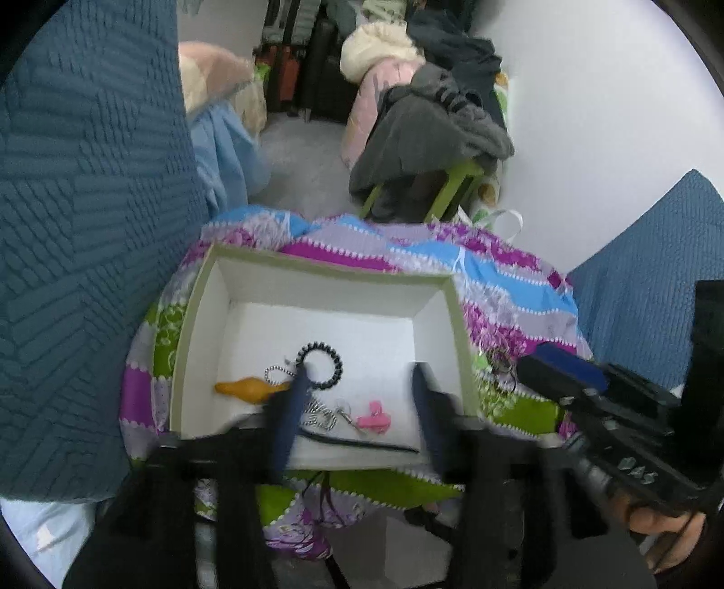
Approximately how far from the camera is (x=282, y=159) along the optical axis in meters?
1.083

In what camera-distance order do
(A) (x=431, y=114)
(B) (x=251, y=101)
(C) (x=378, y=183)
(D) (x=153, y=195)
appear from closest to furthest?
(D) (x=153, y=195) < (B) (x=251, y=101) < (A) (x=431, y=114) < (C) (x=378, y=183)

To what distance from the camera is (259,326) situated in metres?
0.304

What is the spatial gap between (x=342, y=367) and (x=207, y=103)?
38.7 cm

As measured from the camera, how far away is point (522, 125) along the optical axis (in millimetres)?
686

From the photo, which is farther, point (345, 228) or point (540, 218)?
point (540, 218)

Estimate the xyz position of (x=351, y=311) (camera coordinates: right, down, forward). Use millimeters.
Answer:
(-8, 15, 330)

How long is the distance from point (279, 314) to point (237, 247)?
0.362ft

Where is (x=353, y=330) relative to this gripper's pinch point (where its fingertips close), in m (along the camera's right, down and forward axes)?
(-0.006, 0.004, 0.200)

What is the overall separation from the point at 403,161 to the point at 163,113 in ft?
2.143

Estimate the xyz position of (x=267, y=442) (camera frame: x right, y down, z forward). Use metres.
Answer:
(-0.027, 0.043, 0.072)

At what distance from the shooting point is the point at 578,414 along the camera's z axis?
92mm

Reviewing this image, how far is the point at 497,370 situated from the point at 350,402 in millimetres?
216

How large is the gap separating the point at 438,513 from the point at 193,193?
0.803m

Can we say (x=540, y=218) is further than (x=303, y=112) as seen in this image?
No

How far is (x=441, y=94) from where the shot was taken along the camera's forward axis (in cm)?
57.0

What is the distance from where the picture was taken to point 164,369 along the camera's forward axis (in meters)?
0.165

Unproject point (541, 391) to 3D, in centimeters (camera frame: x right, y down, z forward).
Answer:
(9.6, 4.9, 11.7)

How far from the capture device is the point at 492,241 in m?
0.502

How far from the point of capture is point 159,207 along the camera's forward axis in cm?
19.5

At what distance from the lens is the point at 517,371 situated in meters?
0.133

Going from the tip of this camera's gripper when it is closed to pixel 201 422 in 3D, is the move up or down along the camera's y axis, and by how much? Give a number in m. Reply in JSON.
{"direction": "down", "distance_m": 0.074}

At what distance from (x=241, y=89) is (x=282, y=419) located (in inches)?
20.84

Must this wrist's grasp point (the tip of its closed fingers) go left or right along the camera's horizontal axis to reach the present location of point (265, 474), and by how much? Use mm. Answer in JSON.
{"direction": "left", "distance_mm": 26}

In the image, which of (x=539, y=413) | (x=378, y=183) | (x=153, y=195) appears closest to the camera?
(x=153, y=195)

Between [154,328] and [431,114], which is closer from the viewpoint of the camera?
[154,328]

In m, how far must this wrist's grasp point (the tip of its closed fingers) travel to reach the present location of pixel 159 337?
0.164
